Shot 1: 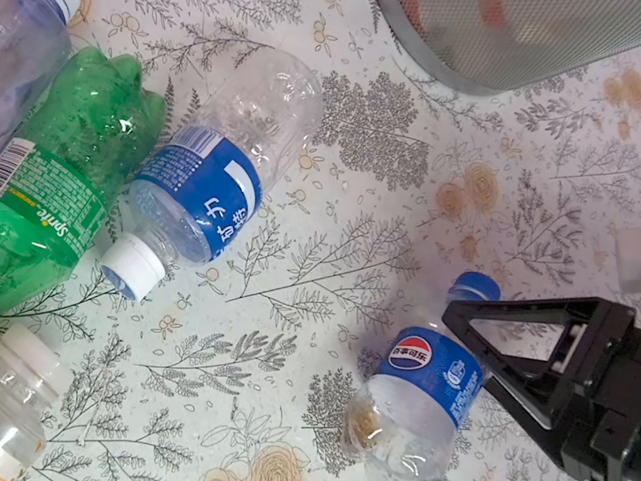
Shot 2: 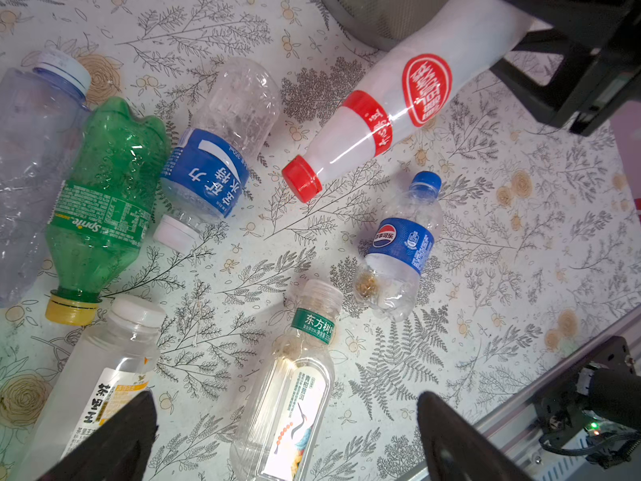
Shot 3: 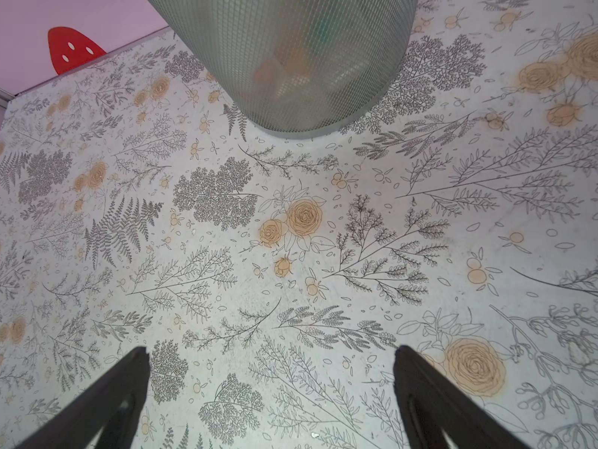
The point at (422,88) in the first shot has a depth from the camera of 0.461 meters.
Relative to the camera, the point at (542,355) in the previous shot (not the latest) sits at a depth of 0.412 meters.
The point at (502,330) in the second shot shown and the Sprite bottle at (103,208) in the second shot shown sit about 0.469 meters from each other.
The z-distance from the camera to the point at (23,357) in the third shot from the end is 0.206 meters.
